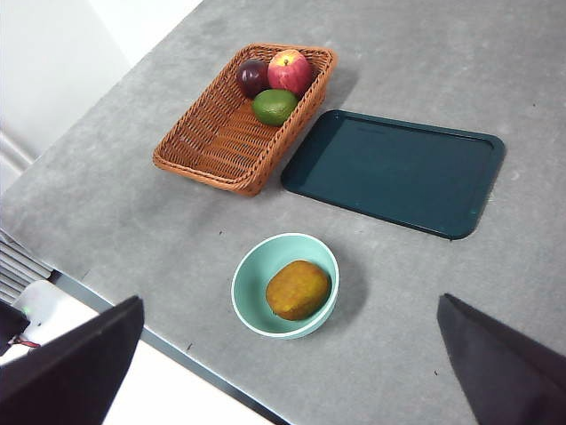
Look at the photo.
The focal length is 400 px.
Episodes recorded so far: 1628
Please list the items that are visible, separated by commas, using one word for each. Basket, apple, plum, avocado, tray, bowl, mango
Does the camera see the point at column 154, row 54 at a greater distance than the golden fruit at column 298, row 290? yes
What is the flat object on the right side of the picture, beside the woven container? A dark green tray
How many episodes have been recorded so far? 1628 episodes
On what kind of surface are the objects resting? The objects are resting on a grey, stone-like tabletop.
